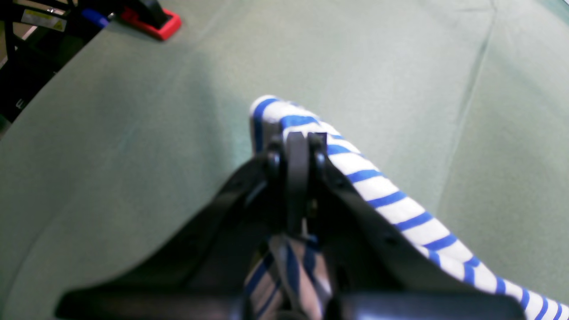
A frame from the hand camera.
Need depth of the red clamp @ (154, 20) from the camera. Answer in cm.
About 22.3 centimetres.
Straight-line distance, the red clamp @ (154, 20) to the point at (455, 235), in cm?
Straight line: 30.7 centimetres.
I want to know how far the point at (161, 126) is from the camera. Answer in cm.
I'd say 19.8 centimetres.
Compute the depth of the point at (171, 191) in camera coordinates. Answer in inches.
Depth: 7.0 inches.
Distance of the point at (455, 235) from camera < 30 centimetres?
Yes.
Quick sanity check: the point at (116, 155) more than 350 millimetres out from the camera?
No.
